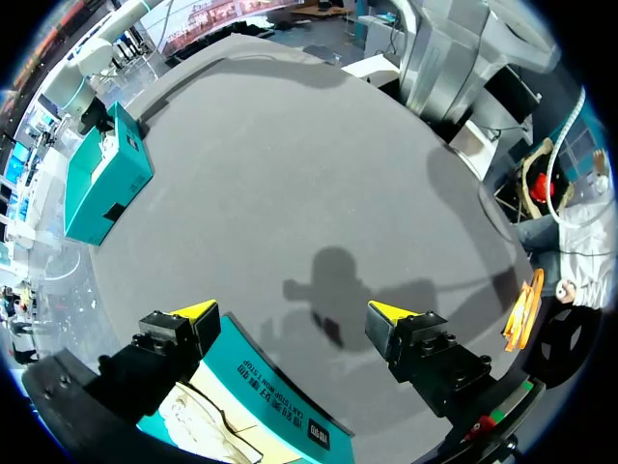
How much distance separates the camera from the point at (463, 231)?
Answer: From where the picture was taken, the point at (463, 231) is about 33.2 cm away.
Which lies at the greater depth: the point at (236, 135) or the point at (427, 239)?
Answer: As for the point at (236, 135) and the point at (427, 239), the farther away is the point at (236, 135).
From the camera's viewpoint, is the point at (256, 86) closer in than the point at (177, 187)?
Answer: no
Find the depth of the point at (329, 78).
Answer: In this image, the depth of the point at (329, 78) is roughly 45.0 cm.
